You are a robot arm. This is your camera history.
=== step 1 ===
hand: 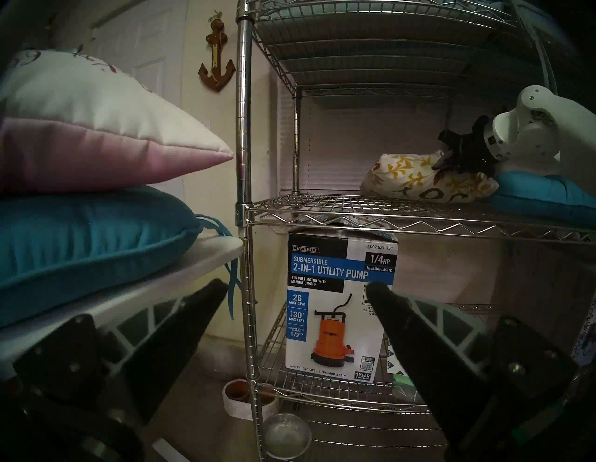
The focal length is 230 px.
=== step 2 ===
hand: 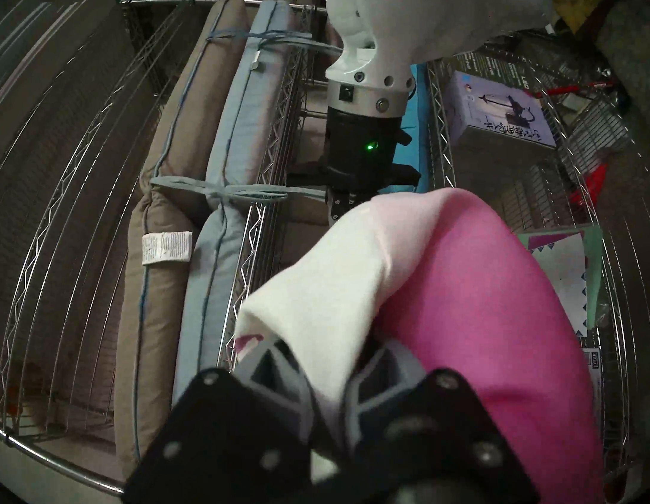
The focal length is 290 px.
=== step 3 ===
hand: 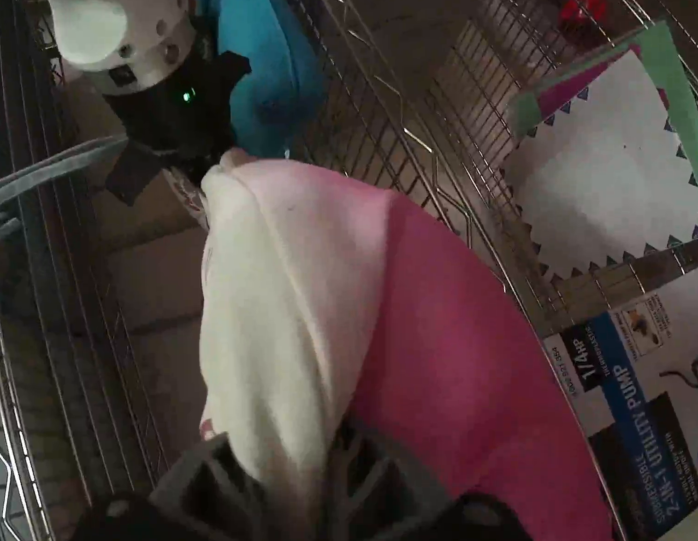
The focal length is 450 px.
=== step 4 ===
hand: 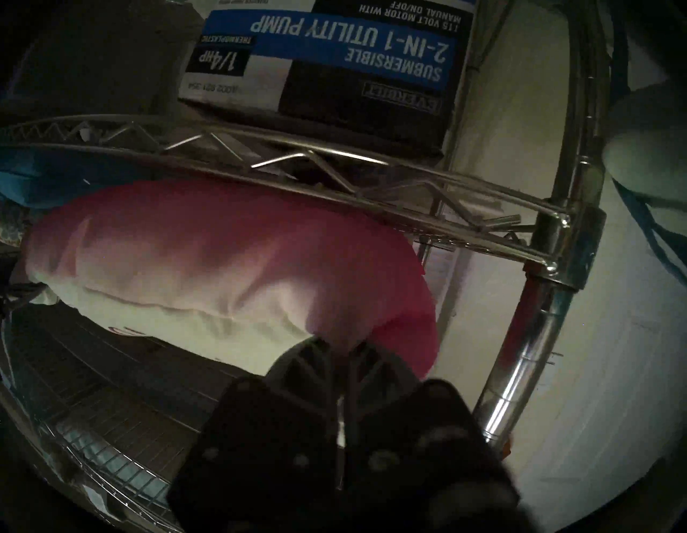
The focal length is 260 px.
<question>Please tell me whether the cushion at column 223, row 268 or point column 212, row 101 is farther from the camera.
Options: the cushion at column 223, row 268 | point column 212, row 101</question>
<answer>point column 212, row 101</answer>
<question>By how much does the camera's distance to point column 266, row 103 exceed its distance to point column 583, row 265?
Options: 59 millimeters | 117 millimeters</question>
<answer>59 millimeters</answer>
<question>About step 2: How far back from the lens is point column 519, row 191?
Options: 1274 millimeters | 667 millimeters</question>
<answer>1274 millimeters</answer>
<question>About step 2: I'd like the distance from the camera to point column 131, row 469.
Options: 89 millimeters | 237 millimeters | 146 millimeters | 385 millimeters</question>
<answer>385 millimeters</answer>
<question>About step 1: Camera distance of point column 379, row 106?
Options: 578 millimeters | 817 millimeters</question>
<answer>817 millimeters</answer>
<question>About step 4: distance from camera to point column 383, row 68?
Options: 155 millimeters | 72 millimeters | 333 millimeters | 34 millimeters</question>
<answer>155 millimeters</answer>
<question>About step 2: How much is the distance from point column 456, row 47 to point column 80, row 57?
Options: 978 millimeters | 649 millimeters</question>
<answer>978 millimeters</answer>
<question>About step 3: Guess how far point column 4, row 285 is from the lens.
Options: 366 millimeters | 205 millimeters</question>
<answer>366 millimeters</answer>
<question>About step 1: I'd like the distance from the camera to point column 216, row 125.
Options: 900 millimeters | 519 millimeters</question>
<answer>900 millimeters</answer>
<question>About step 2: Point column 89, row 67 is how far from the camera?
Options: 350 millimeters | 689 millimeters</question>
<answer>689 millimeters</answer>
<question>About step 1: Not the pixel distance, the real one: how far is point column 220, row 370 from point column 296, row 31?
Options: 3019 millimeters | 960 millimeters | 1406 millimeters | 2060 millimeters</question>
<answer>1406 millimeters</answer>
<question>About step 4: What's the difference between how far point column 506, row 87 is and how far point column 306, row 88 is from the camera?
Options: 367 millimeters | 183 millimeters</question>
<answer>367 millimeters</answer>
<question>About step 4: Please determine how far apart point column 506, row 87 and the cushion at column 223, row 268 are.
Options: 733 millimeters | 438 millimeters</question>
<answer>733 millimeters</answer>
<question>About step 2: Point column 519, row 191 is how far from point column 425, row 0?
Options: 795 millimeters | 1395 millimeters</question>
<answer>1395 millimeters</answer>
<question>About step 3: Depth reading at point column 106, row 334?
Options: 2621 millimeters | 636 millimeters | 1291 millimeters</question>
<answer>636 millimeters</answer>
